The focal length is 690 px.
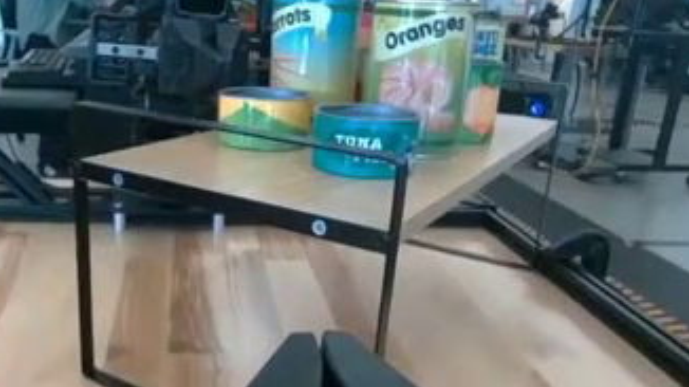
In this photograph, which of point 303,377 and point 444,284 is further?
point 444,284

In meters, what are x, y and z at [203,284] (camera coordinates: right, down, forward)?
(-0.124, 0.080, 0.588)

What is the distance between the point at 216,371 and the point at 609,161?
4.268m

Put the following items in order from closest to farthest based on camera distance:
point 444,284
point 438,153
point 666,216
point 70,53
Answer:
point 438,153 → point 444,284 → point 70,53 → point 666,216

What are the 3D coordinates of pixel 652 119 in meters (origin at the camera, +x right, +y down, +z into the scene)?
(1.863, -0.442, 4.562)

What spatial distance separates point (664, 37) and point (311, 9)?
172.41 inches

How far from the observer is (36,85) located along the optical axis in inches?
45.76

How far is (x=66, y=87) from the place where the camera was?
116.9 centimetres

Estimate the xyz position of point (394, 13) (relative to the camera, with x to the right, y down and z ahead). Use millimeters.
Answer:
(29, -114, 457)

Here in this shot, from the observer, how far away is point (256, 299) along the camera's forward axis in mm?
569

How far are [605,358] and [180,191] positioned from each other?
35.0cm

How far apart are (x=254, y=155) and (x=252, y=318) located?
0.160 meters

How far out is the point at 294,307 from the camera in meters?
0.562

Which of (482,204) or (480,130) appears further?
(482,204)

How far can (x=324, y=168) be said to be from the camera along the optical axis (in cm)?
41.0

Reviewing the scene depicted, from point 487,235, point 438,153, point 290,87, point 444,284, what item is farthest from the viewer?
point 487,235

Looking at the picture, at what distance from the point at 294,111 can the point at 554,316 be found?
294 mm

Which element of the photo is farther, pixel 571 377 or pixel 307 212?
pixel 571 377

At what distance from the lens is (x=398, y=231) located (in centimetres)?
31.3

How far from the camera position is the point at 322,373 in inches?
3.44

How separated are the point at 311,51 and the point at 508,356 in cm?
26.6

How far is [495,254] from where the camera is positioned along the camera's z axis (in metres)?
0.723

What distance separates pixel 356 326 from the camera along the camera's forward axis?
53.8 centimetres
